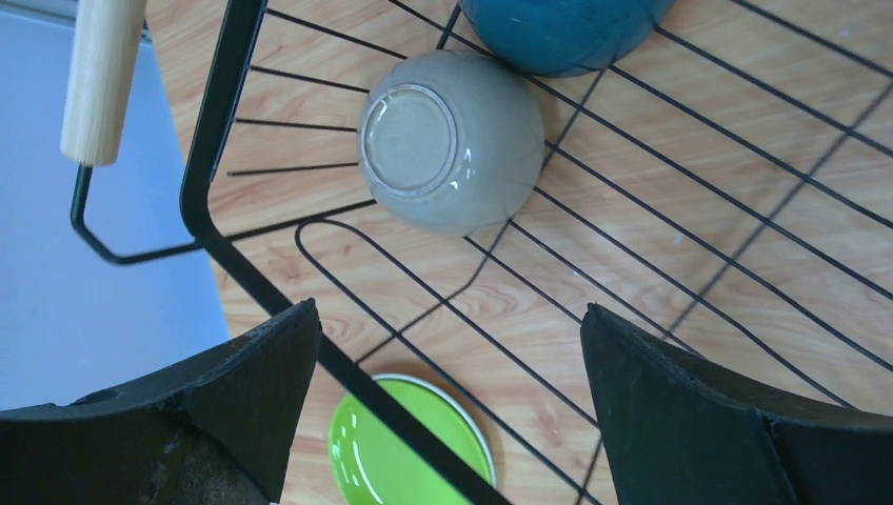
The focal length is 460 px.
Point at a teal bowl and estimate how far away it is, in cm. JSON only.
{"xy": [559, 32], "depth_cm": 21.2}
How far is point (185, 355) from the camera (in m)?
0.482
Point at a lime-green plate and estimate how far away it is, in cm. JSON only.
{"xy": [388, 463], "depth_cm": 39.3}
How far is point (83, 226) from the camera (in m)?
0.199
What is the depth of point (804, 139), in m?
0.233
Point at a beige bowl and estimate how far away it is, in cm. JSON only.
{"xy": [453, 142], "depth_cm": 22.9}
